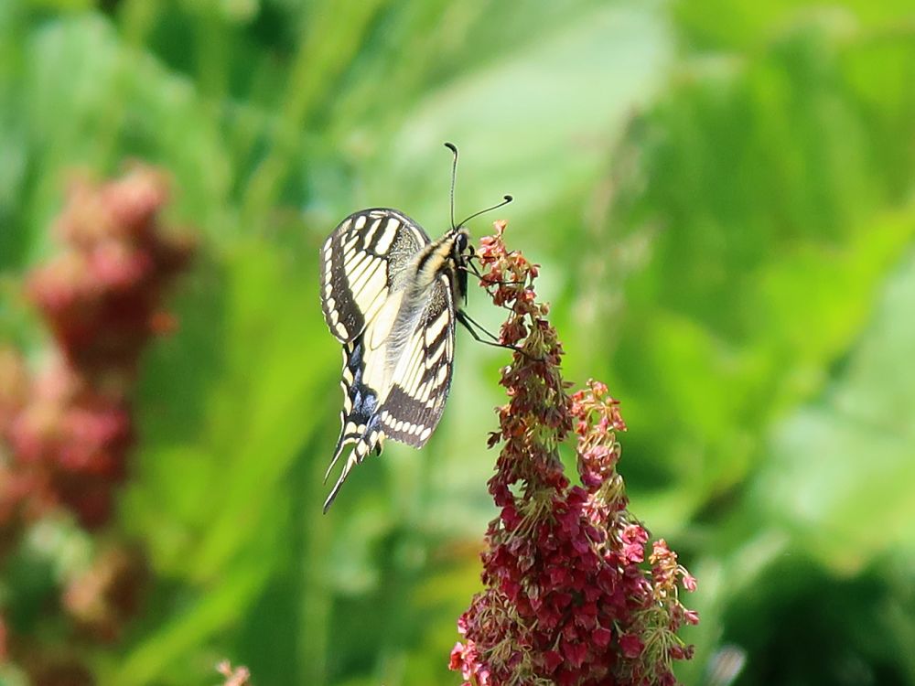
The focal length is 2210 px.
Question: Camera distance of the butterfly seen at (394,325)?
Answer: 0.35m.

